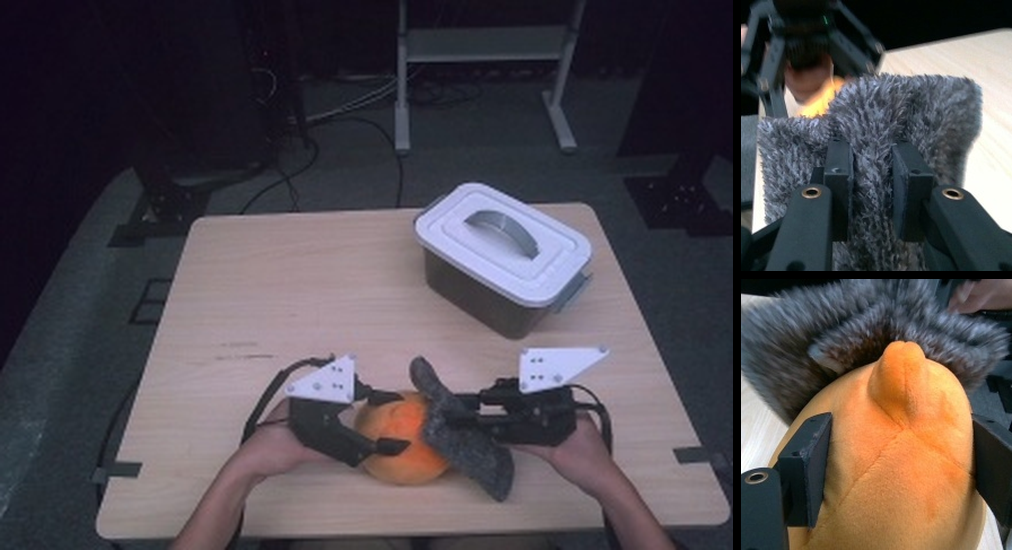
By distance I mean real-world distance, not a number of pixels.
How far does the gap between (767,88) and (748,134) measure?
1461mm

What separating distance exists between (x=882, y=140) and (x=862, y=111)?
0.041 feet

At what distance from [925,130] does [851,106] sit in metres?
0.030

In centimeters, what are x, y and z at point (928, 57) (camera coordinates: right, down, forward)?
(10.6, -16.5, 53.4)

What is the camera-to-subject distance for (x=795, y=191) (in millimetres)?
65

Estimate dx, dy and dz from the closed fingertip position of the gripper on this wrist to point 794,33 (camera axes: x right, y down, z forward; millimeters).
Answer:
(-57, -86, 71)

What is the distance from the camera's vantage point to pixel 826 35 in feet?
0.630

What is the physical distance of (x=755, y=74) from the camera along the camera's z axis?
0.160m

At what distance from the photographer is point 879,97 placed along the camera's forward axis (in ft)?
0.281

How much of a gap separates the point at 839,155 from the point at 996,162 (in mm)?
256

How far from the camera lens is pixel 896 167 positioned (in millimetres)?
83

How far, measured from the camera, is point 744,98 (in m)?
1.216

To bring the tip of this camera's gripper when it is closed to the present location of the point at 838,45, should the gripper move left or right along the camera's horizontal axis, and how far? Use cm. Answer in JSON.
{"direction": "left", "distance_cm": 2.3}

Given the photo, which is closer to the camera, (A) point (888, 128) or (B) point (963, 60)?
(A) point (888, 128)

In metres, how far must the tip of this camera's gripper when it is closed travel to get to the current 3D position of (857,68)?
0.090

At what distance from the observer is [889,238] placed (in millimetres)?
91

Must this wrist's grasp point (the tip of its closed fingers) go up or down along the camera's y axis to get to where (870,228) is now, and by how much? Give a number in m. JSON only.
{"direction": "down", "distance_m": 0.027}

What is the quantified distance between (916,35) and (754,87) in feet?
3.257

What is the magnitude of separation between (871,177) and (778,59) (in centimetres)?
12.6

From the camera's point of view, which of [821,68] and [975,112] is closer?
[975,112]

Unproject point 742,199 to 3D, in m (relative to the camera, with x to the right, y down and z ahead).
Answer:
(-0.612, 0.293, 1.052)

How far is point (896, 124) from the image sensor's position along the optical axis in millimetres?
90

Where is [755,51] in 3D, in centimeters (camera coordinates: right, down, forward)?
(-8.7, -6.1, 16.7)

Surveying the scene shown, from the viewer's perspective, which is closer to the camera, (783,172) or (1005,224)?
(783,172)

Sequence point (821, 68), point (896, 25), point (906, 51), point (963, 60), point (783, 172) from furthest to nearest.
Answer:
point (896, 25)
point (906, 51)
point (963, 60)
point (821, 68)
point (783, 172)

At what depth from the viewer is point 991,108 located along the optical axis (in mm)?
373

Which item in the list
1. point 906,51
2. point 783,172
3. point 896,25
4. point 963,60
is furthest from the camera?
point 896,25
